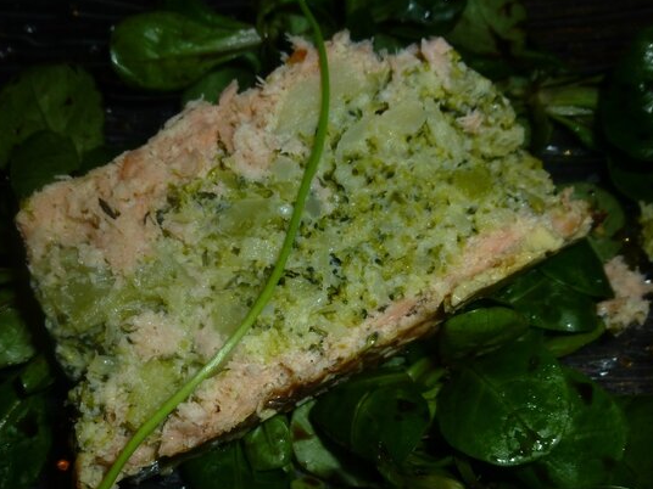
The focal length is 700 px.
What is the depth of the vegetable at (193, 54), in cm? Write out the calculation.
Edge pixels: (109, 44), (260, 44)
True span ≈ 5.2 cm
Span in the image = 260 − 109 = 151 px
Distance = focal length × true span / span in the image = 700 × 5.2 / 151 = 24.1 cm
